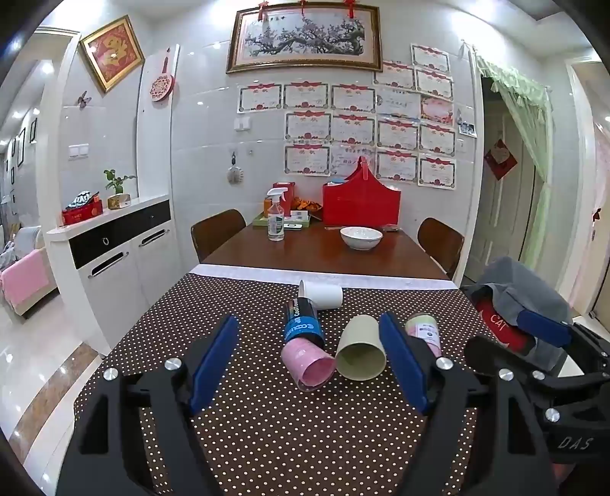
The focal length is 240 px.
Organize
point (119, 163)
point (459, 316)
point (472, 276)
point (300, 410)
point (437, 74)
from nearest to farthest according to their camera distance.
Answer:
1. point (300, 410)
2. point (459, 316)
3. point (437, 74)
4. point (119, 163)
5. point (472, 276)

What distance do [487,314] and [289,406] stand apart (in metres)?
0.742

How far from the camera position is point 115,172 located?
45.78 inches

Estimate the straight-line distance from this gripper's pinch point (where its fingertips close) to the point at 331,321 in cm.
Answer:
37.6

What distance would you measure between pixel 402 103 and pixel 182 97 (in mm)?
1478

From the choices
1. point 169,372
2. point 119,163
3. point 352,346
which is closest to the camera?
point 169,372

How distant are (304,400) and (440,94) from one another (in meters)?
1.713

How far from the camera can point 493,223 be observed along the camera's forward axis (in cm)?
181.9

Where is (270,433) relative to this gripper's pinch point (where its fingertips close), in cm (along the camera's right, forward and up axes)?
(-4.9, 11.6, -20.4)

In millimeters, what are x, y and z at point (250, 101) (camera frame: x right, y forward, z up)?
(-356, 1211, 968)

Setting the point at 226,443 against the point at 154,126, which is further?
the point at 154,126

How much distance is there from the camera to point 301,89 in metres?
1.164

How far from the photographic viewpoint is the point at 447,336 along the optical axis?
1.373 feet

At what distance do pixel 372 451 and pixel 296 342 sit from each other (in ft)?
0.678

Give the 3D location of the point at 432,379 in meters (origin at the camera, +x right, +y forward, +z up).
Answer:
(0.047, 0.069, -0.046)

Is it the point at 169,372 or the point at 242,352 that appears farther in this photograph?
the point at 242,352

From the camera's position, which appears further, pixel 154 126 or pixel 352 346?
pixel 154 126

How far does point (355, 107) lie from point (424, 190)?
0.673 meters

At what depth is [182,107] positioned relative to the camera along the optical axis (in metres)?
1.229

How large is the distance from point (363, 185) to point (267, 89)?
86.0cm

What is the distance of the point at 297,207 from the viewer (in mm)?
1313

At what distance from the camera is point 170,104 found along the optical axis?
1201 millimetres

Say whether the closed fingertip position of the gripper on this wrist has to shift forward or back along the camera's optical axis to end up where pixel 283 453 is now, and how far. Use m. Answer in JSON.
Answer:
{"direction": "forward", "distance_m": 0.088}

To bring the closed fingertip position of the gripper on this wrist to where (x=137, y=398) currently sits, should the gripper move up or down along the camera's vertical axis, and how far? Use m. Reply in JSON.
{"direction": "down", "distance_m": 0.019}

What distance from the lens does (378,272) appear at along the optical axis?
0.714 meters

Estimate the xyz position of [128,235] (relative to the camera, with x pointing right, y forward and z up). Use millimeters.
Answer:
(-1037, 1068, 116)

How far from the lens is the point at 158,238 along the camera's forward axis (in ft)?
4.493
